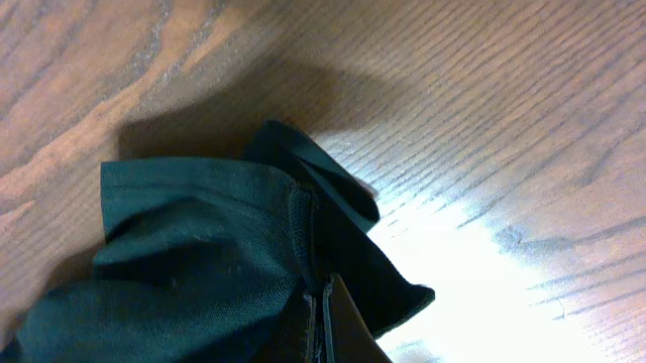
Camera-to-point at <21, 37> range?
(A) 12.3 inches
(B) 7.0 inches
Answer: (B)
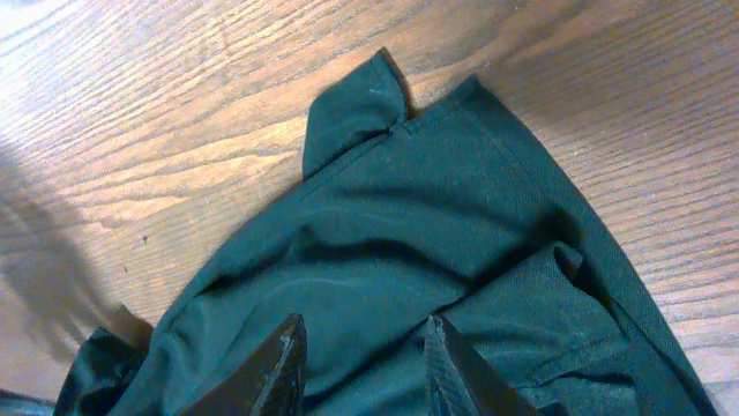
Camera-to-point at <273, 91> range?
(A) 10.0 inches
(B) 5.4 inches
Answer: (A)
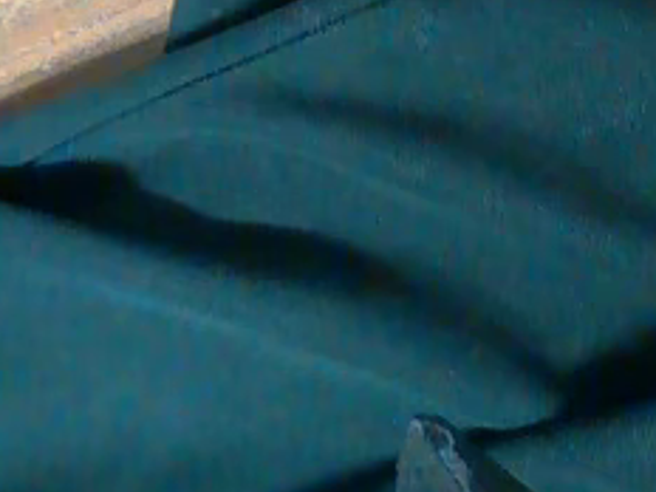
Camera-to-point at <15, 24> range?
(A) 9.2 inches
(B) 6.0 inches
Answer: (A)
